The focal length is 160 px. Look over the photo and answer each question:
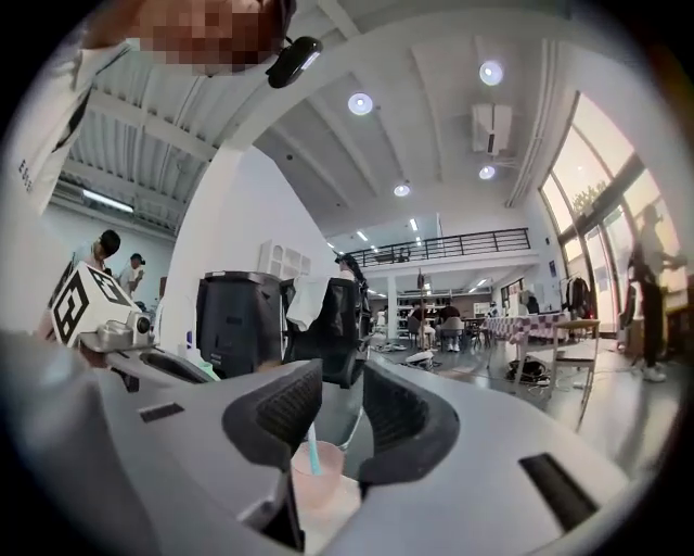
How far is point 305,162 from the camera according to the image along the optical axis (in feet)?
14.904

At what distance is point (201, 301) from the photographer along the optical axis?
39.01 inches

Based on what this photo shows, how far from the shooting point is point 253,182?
2.234 metres

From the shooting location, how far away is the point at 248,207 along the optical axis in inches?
85.62

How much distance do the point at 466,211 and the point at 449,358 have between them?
4833mm

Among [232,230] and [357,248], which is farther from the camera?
[357,248]

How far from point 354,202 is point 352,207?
22.4 centimetres

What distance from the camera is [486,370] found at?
65.23 inches

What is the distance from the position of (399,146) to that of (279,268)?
194.68 inches

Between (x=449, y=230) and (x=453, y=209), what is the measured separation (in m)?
0.798

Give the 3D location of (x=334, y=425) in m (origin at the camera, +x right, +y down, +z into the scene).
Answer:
(-0.059, 0.976, 0.905)

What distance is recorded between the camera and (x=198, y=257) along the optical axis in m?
0.972

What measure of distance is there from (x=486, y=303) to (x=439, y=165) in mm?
5201

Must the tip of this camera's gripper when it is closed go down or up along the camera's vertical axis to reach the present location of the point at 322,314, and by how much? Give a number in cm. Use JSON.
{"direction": "down", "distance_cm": 13.3}

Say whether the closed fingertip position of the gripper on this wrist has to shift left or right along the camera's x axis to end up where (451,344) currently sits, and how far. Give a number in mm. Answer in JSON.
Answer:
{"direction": "right", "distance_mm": 2377}

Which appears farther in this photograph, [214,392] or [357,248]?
[357,248]

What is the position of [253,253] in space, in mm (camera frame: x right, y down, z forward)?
(-1343, -423, 2245)

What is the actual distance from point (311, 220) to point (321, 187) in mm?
2882

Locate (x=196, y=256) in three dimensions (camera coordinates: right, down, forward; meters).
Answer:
(-1.076, -0.185, 0.959)

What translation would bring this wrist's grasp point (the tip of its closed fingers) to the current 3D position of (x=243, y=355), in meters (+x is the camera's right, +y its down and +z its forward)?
(-0.613, 0.405, 0.769)

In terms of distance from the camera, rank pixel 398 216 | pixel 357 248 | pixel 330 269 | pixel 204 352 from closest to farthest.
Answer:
1. pixel 204 352
2. pixel 330 269
3. pixel 398 216
4. pixel 357 248

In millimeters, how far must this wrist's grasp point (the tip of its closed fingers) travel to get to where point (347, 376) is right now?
831

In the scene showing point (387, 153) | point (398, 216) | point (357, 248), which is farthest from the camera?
point (357, 248)

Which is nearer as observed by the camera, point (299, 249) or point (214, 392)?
point (214, 392)

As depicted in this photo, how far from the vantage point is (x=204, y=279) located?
1001mm

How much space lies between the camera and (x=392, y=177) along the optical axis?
5.092 metres

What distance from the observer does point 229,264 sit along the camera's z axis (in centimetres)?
190.8
